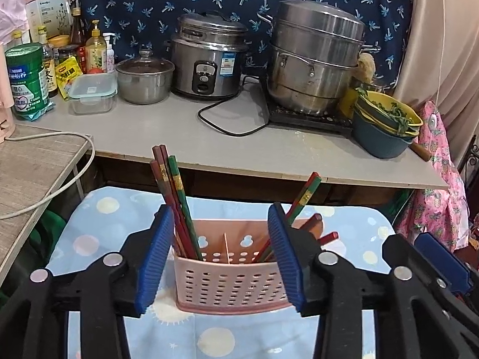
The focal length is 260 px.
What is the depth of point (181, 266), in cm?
25.5
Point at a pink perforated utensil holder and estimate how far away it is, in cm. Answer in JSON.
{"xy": [232, 277], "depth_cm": 26.1}
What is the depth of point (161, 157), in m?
0.269
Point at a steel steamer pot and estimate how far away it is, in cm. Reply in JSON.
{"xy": [316, 57], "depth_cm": 64.2}
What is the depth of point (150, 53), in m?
0.750
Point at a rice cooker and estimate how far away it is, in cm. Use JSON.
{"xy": [210, 57], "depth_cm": 74.7}
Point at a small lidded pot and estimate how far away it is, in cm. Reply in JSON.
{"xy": [145, 78], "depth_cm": 72.7}
